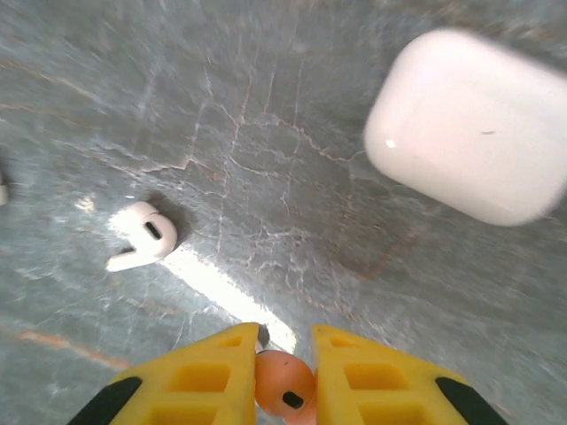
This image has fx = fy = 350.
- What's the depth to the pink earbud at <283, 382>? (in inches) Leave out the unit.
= 3.3
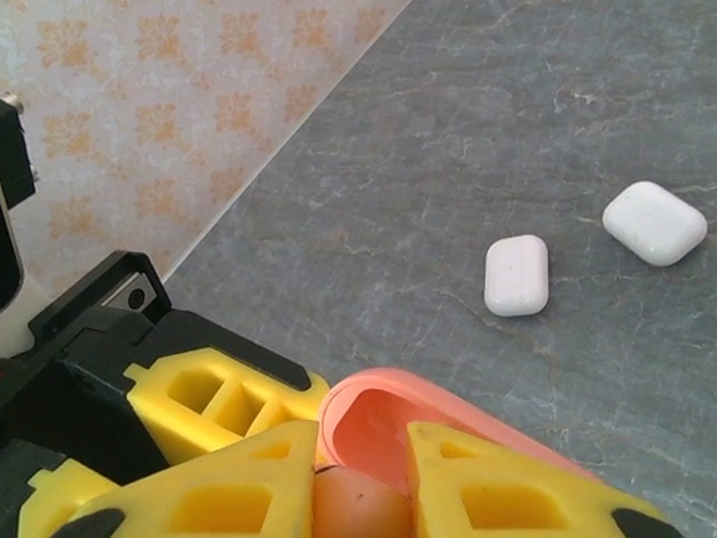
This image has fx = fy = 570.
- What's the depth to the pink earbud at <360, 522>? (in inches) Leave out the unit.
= 3.5
